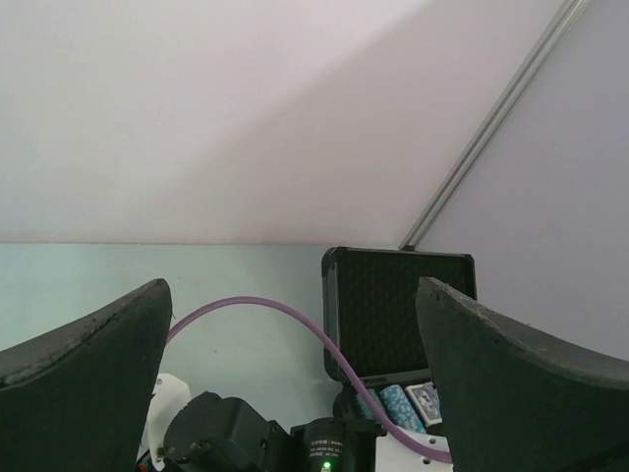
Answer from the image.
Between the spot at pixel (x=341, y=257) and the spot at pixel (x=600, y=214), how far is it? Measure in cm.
49.9
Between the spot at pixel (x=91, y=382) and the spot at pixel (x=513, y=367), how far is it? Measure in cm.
8.8
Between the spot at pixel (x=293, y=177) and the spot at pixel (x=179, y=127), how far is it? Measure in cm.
24.9
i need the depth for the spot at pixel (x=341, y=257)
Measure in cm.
67.1
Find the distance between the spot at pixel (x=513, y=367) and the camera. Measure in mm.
84
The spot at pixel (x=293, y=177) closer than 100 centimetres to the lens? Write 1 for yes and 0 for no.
1
